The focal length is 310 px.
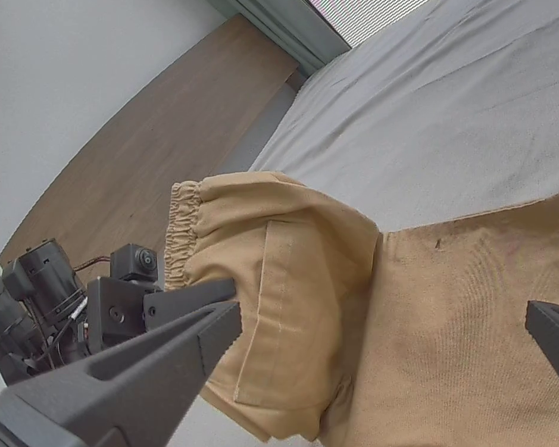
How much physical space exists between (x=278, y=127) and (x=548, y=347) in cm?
119.3

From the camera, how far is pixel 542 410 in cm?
13.5

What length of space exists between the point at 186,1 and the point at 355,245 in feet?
4.854

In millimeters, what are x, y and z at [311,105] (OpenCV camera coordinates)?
(97, -403, 1021)

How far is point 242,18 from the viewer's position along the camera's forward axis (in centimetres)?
127.5

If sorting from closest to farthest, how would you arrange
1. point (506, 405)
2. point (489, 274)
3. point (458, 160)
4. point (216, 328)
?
point (216, 328), point (506, 405), point (489, 274), point (458, 160)

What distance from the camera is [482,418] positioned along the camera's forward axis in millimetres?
167

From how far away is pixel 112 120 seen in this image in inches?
39.08

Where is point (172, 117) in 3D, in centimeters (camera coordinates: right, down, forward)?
(-39.8, -35.7, 108.7)

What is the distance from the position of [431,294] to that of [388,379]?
7.8 centimetres

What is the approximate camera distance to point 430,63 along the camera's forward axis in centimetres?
49.9

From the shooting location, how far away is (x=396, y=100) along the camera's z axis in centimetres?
52.5

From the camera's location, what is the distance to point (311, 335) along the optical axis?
22.7 centimetres

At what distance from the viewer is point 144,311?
0.737 feet

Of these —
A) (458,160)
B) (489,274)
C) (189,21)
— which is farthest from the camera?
(189,21)

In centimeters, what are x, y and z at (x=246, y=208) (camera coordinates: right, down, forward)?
(-2.4, -1.1, 22.9)

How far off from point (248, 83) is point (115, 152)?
0.596 m

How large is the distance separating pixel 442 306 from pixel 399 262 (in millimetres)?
74

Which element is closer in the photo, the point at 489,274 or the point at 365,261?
the point at 489,274

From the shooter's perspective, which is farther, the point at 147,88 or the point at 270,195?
the point at 147,88

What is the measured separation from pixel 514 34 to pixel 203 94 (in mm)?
1077

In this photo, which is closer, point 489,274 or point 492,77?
point 489,274

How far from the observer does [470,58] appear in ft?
1.305
